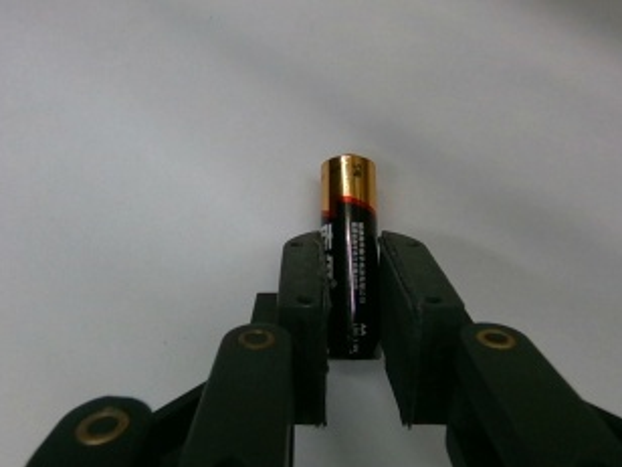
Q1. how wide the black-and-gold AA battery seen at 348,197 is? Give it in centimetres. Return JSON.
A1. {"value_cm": 1.0}

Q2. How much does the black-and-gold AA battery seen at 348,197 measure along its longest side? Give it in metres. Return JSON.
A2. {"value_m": 0.041}

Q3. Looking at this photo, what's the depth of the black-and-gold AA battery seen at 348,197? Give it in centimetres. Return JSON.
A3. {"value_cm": 8.9}

